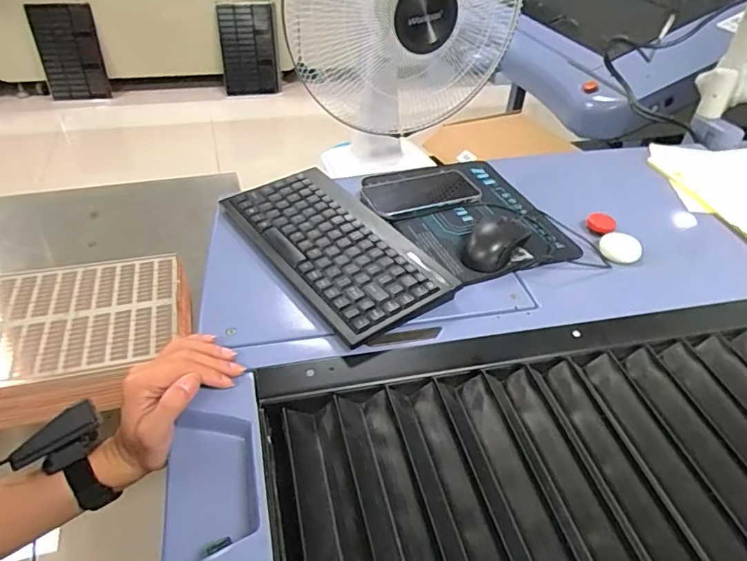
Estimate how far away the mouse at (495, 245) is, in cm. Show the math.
Endpoints: (513, 218), (470, 269)
Physical size ≈ 8.1 cm
Size in pixels = √((513 - 470)² + (269 - 218)²) = 67 px
Focal length ≈ 520 px
Depth = focal length × physical size / size in pixels = 520 × 8.1 / 67 = 62.9 cm
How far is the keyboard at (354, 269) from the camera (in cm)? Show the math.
Endpoints: (219, 202), (461, 283)
Physical size ≈ 30.3 cm
Size in pixels = √((461 - 219)² + (283 - 202)²) = 255 px
Depth = focal length × physical size / size in pixels = 520 × 30.3 / 255 = 61.8 cm
